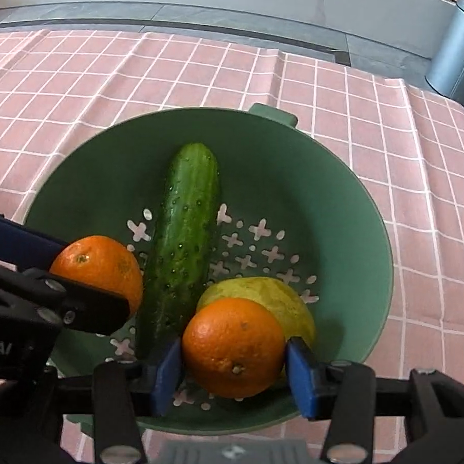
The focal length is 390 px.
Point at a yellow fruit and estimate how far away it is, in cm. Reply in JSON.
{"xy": [271, 293], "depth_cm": 18.6}
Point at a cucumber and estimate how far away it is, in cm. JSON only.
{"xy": [177, 270], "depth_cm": 20.8}
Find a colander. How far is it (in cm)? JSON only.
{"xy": [296, 219], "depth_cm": 25.6}
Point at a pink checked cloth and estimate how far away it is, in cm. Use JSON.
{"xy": [5, 100], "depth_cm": 34.9}
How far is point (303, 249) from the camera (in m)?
0.258
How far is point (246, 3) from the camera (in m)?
1.325
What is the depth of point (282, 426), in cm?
20.9
